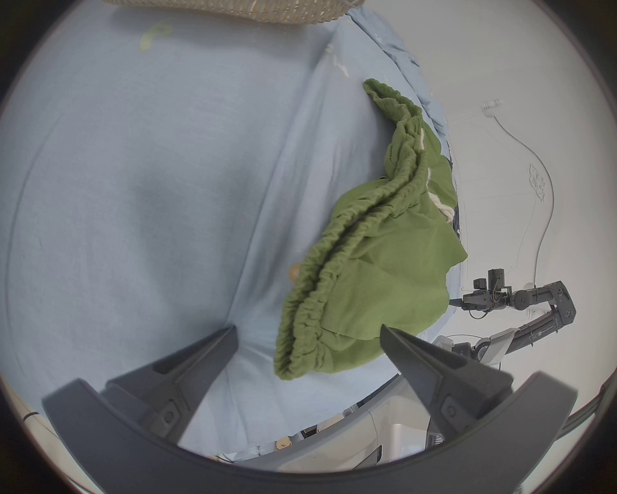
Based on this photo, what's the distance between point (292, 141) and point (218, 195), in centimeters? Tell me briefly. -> Close to 5.8cm.
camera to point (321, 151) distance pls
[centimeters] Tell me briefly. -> Looks like 11.0cm.
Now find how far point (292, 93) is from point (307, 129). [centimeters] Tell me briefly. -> About 3.1cm.
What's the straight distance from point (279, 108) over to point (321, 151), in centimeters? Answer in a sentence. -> I get 4.1cm.
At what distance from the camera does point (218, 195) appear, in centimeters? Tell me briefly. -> Looks like 7.8cm.
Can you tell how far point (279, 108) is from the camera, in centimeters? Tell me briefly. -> Maybe 9.0cm.
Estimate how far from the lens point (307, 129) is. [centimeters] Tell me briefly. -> Looks like 10.1cm.
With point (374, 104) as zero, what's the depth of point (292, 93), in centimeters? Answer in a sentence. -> I'd say -7.1cm.
